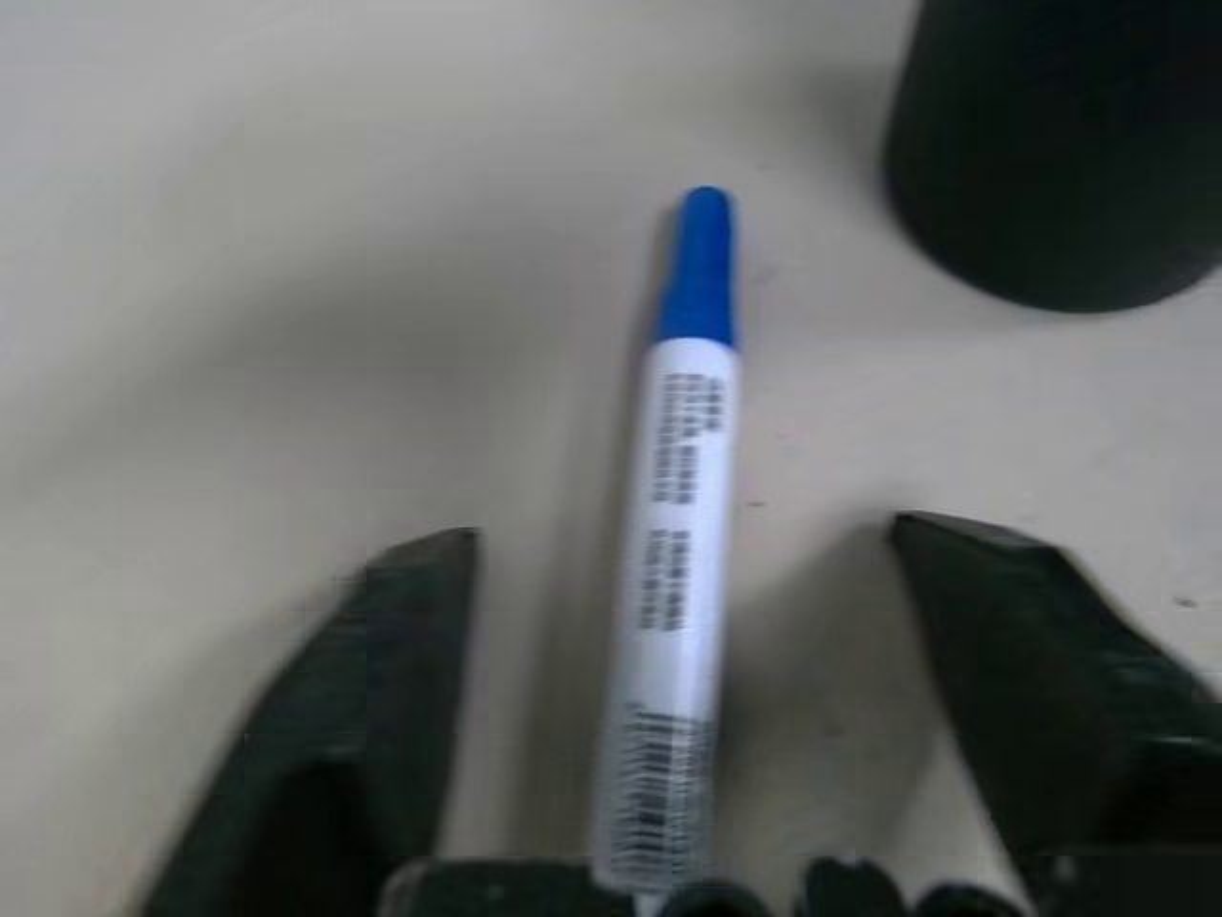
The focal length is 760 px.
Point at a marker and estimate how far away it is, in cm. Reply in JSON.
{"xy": [655, 755], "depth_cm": 8.0}
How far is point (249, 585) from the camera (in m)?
0.104
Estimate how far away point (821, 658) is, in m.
0.096
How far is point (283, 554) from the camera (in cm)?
10.6
